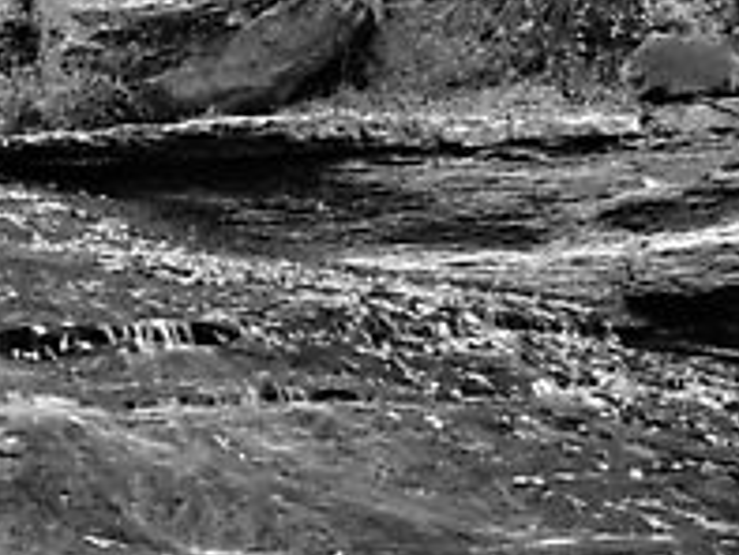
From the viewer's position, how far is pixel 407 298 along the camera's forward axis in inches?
344

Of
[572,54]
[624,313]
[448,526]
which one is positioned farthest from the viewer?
[572,54]

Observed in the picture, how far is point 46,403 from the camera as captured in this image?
6.79 metres

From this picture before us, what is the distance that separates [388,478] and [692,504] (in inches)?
37.7

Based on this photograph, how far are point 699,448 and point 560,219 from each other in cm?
249

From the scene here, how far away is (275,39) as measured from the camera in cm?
1257

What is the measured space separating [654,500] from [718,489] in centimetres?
31

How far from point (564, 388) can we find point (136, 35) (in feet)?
17.0

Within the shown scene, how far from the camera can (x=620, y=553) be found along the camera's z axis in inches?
240

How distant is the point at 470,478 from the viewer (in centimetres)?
673

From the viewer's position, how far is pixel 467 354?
8.19 m

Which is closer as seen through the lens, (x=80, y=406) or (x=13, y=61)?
(x=80, y=406)

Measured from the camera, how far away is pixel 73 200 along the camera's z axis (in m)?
9.71

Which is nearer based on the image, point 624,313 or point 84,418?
point 84,418

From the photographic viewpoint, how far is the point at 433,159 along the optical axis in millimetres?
10067

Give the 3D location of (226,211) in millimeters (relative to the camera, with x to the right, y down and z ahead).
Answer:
(-658, -299, 9856)

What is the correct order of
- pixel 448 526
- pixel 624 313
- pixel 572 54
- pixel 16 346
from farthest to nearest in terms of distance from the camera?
pixel 572 54
pixel 624 313
pixel 16 346
pixel 448 526

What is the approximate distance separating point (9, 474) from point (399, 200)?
4.02 metres

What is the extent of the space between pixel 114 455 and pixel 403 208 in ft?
11.9

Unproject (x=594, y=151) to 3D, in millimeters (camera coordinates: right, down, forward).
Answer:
(1037, -578, 10140)

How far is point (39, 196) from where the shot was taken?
31.8 feet

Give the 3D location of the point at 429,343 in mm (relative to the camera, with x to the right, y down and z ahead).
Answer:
(224, 253, 8227)
